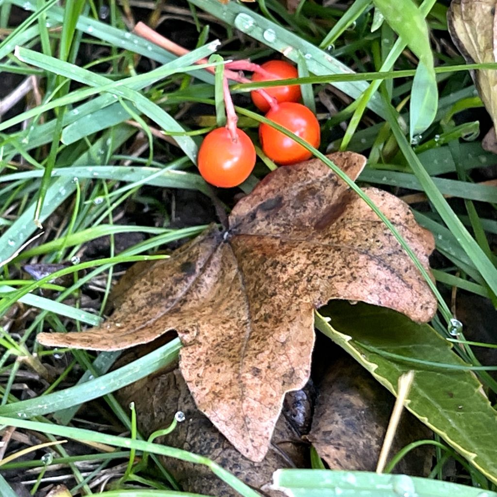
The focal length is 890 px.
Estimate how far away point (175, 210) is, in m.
0.145
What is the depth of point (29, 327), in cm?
13.6
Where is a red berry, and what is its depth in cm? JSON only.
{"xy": [293, 124], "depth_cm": 13.0}
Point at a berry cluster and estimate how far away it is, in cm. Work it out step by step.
Location: (233, 141)
Edges: (140, 22), (296, 162)
Size in pixels = sqrt((296 - 140)^2 + (162 - 22)^2) = 210 px
Physical size ≈ 3.1 cm
Distance = focal length * physical size / size in pixels = 890 * 3.1 / 210 = 13.1 cm
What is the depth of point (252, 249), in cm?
13.0
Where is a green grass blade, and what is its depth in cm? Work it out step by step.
Location: (120, 90)
Edges: (17, 48), (196, 145)
Size in pixels = sqrt((196 - 17)^2 + (145 - 48)^2) = 204 px
Physical size ≈ 2.9 cm
Distance = focal length * physical size / size in pixels = 890 * 2.9 / 204 = 12.7 cm
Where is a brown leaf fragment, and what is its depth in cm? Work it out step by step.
Location: (268, 292)
Edges: (44, 343), (405, 206)
Size in pixels = sqrt((405 - 44)^2 + (343 - 206)^2) = 386 px
Physical size ≈ 5.3 cm
Distance = focal length * physical size / size in pixels = 890 * 5.3 / 386 = 12.2 cm
